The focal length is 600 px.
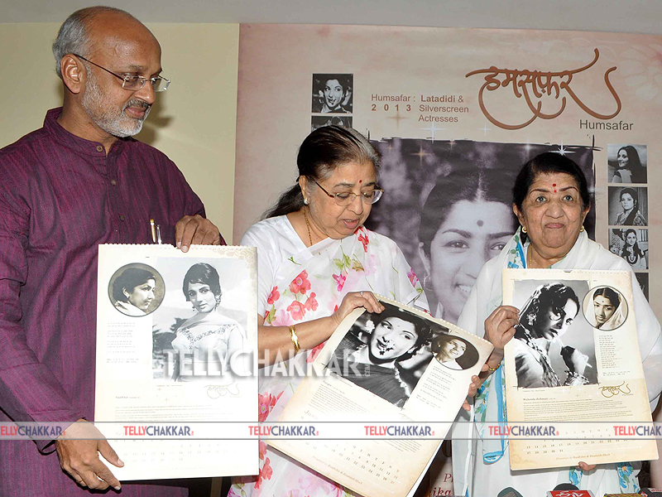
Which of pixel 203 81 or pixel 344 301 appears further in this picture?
pixel 203 81

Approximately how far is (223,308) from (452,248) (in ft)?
7.98

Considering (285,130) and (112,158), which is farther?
(285,130)

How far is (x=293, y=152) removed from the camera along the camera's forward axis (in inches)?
155

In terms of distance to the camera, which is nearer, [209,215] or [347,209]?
[347,209]

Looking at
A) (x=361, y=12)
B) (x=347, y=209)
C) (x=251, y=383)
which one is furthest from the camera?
(x=361, y=12)

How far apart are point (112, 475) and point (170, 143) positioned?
2733 mm

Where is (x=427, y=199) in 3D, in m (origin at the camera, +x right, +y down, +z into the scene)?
(0.63, -0.32, 3.93)

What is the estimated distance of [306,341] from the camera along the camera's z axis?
2.01 metres

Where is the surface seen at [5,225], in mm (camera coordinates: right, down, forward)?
(-906, -63, 1671)

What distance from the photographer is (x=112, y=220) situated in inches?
74.4

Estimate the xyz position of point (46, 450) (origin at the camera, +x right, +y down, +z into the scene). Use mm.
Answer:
(-775, 549, 1637)

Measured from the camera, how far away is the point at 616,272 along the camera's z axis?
2.03 meters

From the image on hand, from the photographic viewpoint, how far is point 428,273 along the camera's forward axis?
12.9ft

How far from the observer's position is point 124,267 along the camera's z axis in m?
1.71

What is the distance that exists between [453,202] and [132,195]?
241 centimetres

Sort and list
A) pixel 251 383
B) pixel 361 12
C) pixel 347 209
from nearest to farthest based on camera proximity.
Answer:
pixel 251 383
pixel 347 209
pixel 361 12

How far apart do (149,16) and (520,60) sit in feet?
8.04

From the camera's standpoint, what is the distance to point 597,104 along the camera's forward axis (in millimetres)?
4004

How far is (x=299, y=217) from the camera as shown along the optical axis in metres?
2.33

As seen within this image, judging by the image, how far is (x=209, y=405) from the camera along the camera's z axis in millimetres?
1716

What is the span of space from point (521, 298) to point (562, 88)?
2.52 m

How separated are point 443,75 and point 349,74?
0.62 metres
